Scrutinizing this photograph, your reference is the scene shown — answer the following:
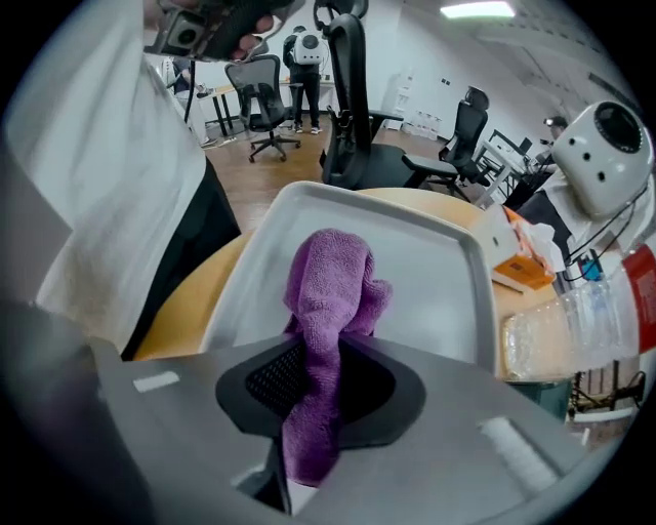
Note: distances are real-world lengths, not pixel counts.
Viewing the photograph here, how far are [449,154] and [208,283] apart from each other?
198.0 cm

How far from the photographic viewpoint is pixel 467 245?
159mm

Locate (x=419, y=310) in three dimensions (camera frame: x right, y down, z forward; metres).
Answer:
(0.087, 0.049, 0.127)

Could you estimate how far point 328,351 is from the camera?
3.33 inches

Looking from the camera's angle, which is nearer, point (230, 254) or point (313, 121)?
point (230, 254)

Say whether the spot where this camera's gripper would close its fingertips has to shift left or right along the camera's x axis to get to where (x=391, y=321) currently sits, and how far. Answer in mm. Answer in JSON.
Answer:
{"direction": "right", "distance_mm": 63}

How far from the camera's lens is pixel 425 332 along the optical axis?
11.8cm

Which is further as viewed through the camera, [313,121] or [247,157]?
[313,121]

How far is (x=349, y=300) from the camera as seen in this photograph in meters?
0.097

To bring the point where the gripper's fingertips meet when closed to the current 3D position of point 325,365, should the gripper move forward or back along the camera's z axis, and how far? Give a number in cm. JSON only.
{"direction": "back", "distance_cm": 2.3}

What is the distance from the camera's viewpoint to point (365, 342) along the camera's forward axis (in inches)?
3.22

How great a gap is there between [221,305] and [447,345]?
20.4 cm

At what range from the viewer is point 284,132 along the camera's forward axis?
187.6 cm

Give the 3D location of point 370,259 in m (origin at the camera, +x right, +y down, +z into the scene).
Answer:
(0.031, 0.002, 0.106)

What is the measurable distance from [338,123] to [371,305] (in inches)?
27.30

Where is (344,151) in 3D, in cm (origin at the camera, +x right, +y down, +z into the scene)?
(7.7, -44.5, 56.7)

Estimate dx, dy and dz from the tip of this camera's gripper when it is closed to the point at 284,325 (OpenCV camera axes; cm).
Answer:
(-2.6, 0.1, 0.7)

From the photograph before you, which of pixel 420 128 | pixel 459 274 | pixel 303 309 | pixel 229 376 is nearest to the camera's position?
pixel 229 376

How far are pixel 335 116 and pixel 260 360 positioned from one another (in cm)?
74.1

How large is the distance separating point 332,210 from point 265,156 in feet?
6.276

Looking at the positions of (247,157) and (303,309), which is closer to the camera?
(303,309)

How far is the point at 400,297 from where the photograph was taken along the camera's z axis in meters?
0.132

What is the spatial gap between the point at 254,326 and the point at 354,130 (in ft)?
1.968

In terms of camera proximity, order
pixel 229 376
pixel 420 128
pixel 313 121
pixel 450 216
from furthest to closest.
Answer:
pixel 420 128 → pixel 313 121 → pixel 450 216 → pixel 229 376

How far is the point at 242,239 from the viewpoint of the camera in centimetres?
15.6

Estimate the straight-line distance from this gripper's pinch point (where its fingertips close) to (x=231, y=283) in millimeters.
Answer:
79

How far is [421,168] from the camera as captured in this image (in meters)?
0.434
